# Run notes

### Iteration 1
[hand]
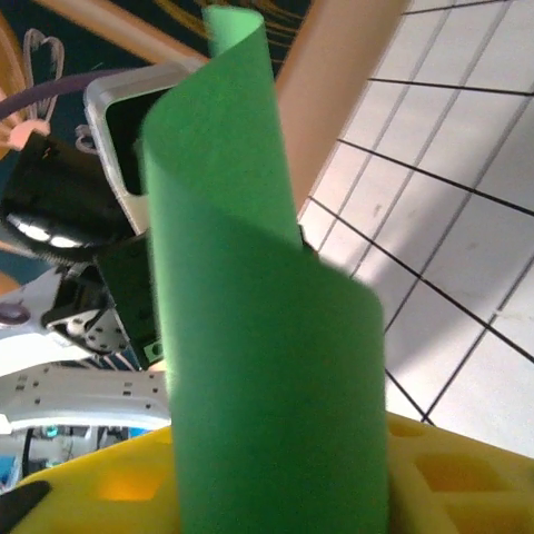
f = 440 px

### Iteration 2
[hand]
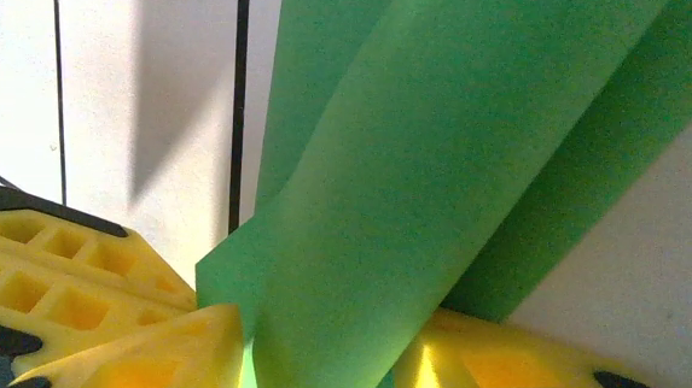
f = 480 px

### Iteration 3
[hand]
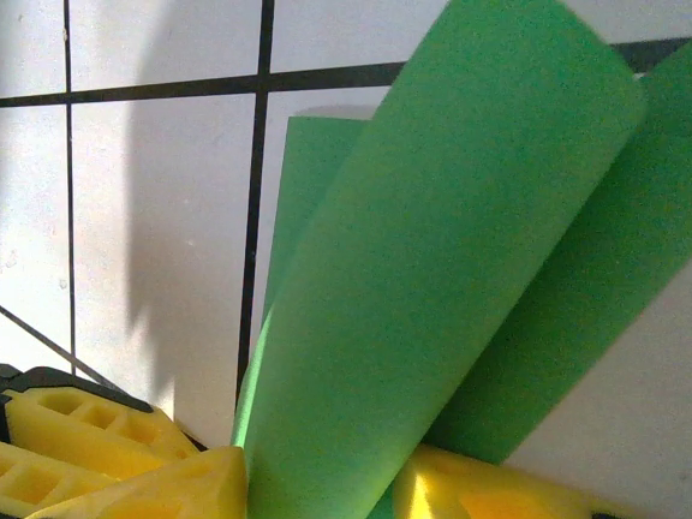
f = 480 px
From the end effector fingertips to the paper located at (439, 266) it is fifty-one millimetres.
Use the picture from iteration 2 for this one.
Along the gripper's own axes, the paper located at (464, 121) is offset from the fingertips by eighteen millimetres to the right, forty-nine millimetres up and thirteen millimetres back.
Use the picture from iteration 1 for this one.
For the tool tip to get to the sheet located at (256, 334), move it four millimetres to the left, forty-three millimetres up and twenty-six millimetres back.
